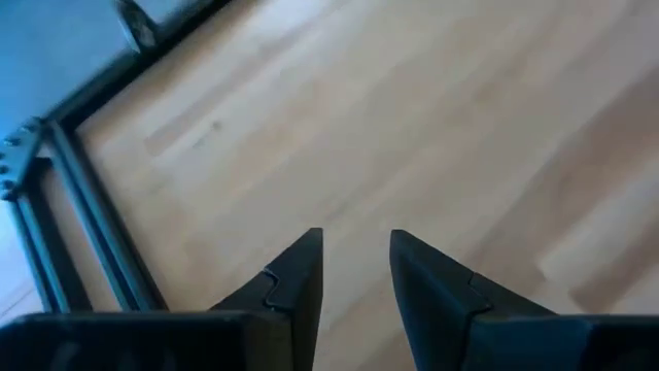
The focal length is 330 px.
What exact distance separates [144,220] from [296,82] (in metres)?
0.174

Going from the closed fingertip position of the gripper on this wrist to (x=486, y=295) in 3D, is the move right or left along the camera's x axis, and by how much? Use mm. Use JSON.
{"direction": "right", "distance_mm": 20}

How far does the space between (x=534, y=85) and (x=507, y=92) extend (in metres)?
0.021

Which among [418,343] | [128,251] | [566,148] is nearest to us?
[418,343]

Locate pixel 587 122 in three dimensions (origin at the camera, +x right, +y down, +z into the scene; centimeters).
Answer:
(18.1, -4.8, 23.4)

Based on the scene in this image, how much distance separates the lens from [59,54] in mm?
362

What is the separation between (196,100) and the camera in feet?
1.015

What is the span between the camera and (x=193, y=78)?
0.319 meters

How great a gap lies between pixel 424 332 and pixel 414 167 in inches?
7.11

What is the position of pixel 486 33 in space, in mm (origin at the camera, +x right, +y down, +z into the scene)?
(127, -129, 272)

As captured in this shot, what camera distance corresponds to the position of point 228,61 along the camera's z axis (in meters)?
0.317

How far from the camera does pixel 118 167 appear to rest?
0.301 m

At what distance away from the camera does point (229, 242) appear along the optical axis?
0.258 meters

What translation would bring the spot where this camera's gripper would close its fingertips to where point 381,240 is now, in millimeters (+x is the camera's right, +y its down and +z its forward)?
(25, 17, 126)

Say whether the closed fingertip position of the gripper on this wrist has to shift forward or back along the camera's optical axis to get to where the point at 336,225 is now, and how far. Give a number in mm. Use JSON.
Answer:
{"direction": "forward", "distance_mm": 136}

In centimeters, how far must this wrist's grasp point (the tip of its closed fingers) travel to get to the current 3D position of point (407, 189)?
14.3

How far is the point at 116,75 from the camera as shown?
32.3 centimetres

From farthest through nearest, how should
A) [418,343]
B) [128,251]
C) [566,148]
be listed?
[128,251]
[566,148]
[418,343]

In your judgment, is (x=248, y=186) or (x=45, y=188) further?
(x=45, y=188)

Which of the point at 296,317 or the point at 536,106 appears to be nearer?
the point at 296,317

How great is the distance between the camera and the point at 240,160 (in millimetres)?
279

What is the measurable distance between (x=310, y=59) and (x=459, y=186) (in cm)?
17.1

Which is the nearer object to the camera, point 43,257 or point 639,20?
point 639,20

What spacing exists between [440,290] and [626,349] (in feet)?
0.114

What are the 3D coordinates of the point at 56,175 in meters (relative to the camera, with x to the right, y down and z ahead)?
(-0.264, -0.014, 0.315)

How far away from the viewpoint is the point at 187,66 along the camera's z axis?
325 millimetres

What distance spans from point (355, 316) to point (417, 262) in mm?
156
